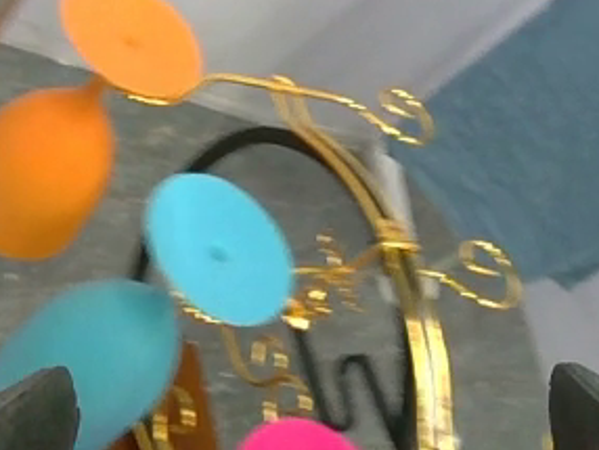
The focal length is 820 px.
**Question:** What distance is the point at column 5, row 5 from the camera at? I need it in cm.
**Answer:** Approx. 42.8 cm.

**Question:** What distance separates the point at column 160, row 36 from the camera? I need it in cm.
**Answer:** Approx. 42.4 cm.

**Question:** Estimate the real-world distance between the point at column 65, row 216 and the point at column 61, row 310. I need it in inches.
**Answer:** Approx. 3.8 in.

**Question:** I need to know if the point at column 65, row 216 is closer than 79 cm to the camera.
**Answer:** Yes.

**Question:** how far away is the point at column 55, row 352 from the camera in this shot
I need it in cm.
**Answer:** Approx. 39.6 cm.

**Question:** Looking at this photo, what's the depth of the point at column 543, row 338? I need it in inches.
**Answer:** Approx. 39.5 in.

